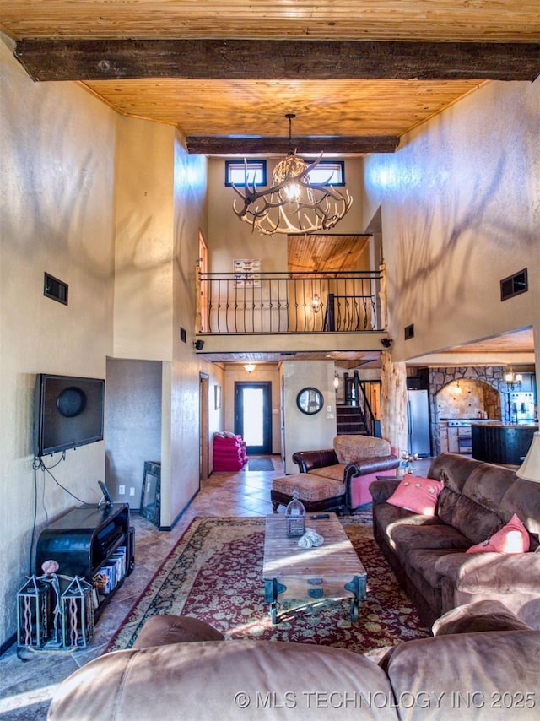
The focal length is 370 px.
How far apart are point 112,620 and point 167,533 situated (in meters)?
1.70

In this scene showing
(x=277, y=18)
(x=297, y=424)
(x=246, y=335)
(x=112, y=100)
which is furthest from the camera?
(x=297, y=424)

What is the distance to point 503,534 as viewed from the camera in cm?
236

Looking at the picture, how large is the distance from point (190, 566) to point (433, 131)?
565cm

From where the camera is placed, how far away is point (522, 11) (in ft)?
8.29

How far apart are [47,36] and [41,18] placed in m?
0.14

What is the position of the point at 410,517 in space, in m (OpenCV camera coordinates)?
(1.31, 1.46, 3.46)

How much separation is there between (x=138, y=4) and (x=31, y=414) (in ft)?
9.64

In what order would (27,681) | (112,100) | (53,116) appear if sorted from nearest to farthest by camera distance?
(27,681), (53,116), (112,100)

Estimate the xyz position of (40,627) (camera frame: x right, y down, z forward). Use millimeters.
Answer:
(-1493, 1741, 2430)

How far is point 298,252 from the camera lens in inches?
372

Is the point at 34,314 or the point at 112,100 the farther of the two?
the point at 112,100

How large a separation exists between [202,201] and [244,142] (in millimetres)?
2105

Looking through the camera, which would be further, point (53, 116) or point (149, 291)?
point (149, 291)

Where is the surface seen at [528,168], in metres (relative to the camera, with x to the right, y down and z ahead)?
(1.96, -1.45, 2.82)

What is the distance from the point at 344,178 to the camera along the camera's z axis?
8773 millimetres

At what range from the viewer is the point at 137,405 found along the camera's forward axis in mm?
5379

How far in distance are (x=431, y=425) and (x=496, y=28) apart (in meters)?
8.24

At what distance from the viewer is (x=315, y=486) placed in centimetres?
489

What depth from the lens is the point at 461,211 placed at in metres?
3.90

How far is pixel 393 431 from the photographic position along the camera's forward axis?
602cm

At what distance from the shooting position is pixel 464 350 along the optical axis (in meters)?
5.90
